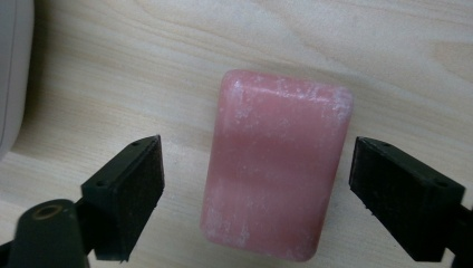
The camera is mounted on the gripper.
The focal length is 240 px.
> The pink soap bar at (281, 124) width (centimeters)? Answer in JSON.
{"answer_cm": 4.9}
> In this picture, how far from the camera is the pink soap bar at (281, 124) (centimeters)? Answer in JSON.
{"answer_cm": 9.2}
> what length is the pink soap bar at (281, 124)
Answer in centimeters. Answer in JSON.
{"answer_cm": 7.3}
